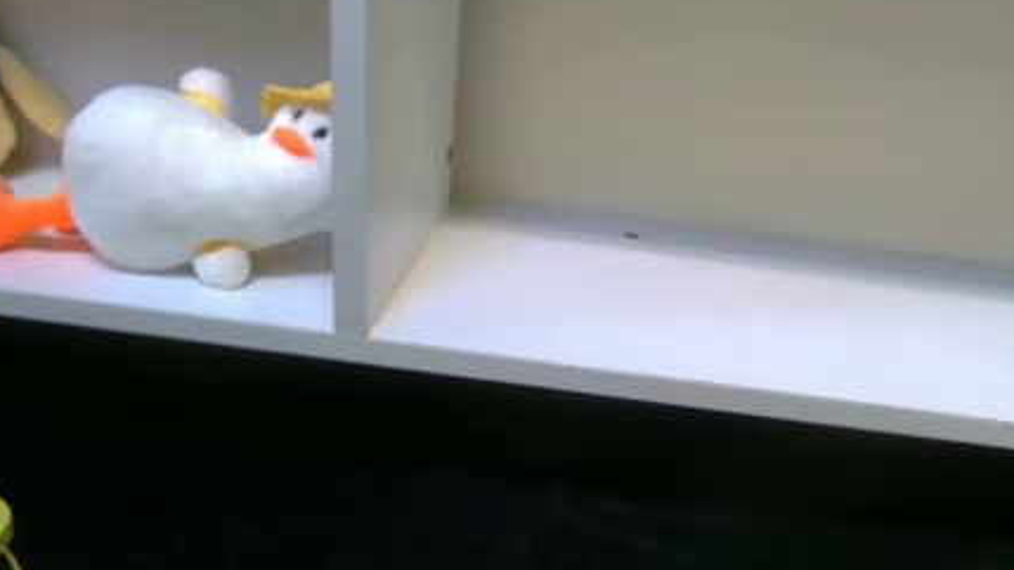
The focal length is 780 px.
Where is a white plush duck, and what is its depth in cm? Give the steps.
Position in the image: (195, 192)
Endpoints: (128, 267), (149, 88)
Size in the image = √((149 − 128)² + (267 − 88)²) = 180 px
True size ≈ 7.4 cm
Distance = focal length × true size / size in the image = 780 × 7.4 / 180 = 32.1 cm
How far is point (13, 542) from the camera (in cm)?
30.6
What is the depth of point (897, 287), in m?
0.44
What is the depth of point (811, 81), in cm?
44.7
